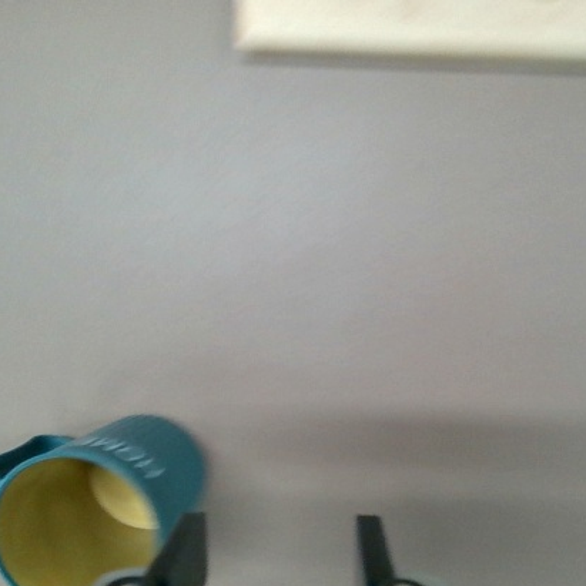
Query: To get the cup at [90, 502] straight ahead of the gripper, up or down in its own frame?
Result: down
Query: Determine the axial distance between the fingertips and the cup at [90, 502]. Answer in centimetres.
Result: about 16.3 centimeters
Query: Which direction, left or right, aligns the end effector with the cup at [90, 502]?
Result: left
